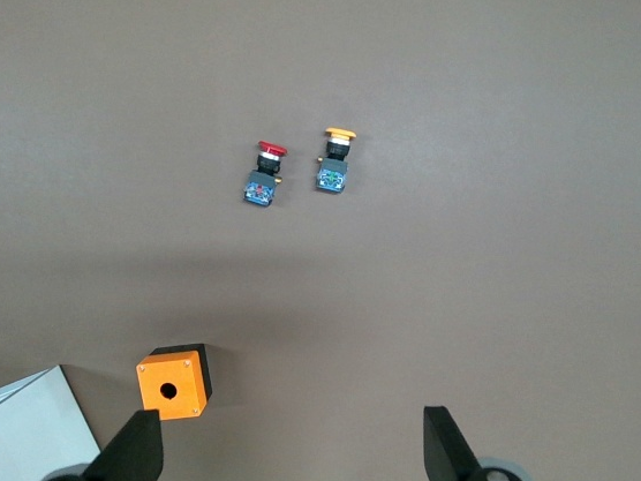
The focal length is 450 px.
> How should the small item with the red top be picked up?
Gently, by its sides
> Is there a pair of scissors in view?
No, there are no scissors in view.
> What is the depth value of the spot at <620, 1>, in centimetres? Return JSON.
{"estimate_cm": 55.9}
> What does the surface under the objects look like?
Plain, smooth and greyish
